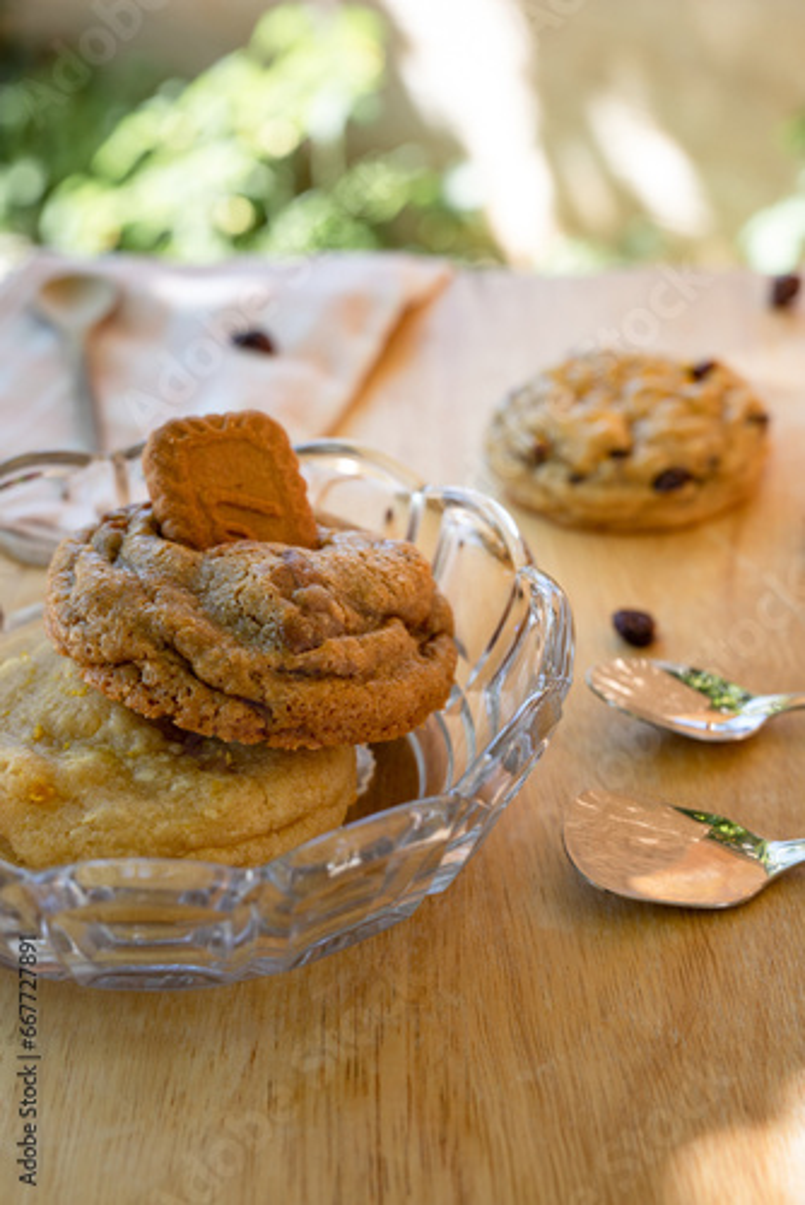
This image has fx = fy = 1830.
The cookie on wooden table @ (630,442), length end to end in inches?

Approx. 4in.

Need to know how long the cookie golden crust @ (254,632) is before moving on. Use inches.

Approx. 4in.

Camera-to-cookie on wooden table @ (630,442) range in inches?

Approx. 23in.

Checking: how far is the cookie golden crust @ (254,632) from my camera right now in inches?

Approx. 17in.

